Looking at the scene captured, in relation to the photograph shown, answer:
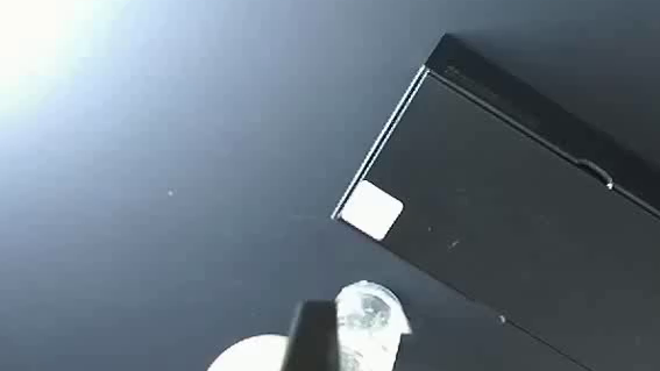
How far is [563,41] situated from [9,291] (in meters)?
0.435

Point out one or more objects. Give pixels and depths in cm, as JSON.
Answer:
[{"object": "white label", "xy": [371, 212], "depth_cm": 45.9}]

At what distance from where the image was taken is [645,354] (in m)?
0.448

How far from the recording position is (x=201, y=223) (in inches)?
23.00

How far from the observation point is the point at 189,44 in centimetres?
53.6

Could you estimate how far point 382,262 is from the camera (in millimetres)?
559

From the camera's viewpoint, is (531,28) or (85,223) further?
(85,223)

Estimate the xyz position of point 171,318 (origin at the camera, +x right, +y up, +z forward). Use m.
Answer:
(-0.112, -0.096, 0.621)

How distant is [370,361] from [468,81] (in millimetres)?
180

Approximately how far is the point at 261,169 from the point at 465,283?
0.164 metres

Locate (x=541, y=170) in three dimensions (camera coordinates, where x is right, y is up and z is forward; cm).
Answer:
(10.7, 0.8, 42.5)

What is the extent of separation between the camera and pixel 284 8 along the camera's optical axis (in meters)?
0.511

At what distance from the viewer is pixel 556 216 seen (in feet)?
1.417

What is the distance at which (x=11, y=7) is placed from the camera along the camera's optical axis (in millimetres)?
557

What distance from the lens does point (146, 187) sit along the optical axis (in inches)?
22.99

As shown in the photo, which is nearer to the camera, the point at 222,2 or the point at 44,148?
the point at 222,2

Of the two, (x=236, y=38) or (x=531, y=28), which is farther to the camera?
(x=236, y=38)

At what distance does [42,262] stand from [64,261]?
18 mm
